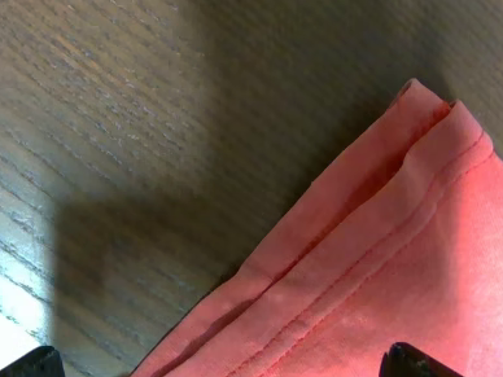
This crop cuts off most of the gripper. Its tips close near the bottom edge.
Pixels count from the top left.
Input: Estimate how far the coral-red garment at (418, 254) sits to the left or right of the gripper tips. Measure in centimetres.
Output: 6.8cm to the right
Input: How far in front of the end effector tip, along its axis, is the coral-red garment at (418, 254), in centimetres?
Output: 5.4cm
